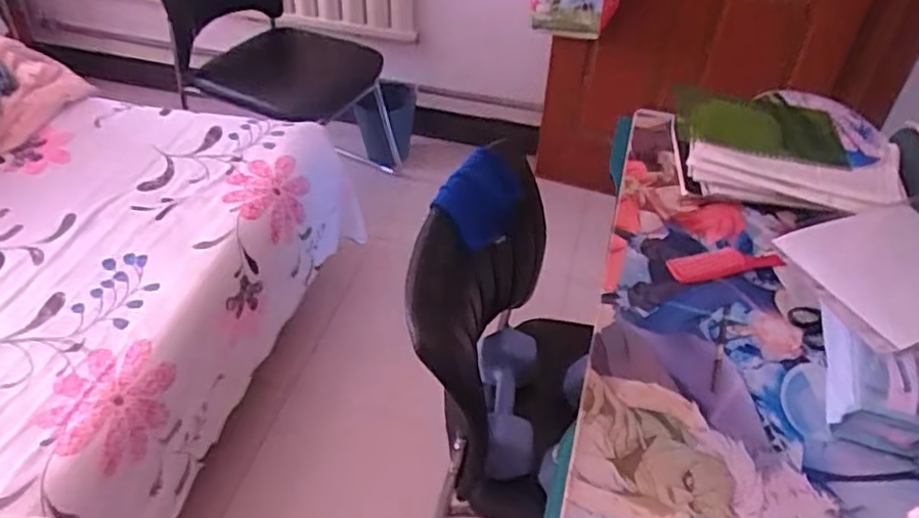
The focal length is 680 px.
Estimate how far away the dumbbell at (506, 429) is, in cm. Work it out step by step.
Edges: (507, 327), (507, 480)
Physical size: about 24.3 cm
Size in pixels = 480 - 327 = 153 px
Depth = focal length * physical size / size in pixels = 680 * 24.3 / 153 = 108.0 cm
